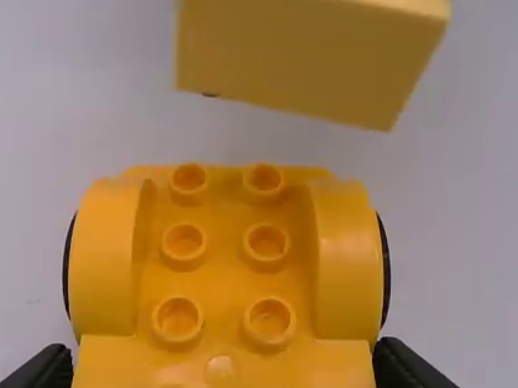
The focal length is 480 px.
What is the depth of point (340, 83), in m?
0.07
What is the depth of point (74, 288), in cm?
8.6
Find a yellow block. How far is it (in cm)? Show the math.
Location: (314, 0)
Edges: (178, 11), (449, 11)
Span in pixels = 449 - 178 = 271 px
Real span ≈ 3.3 cm
Distance = focal length · real span / span in pixels = 480 · 3.3 / 271 = 5.8 cm
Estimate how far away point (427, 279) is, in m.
0.12
